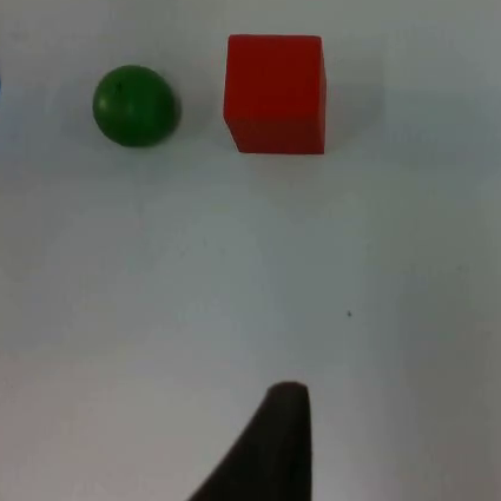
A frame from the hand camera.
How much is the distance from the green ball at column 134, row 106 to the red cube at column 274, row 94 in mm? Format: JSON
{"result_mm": 77}
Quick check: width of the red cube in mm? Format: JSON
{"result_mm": 51}
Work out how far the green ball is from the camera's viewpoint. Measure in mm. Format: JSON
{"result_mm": 377}
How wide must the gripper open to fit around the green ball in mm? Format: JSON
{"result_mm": 45}
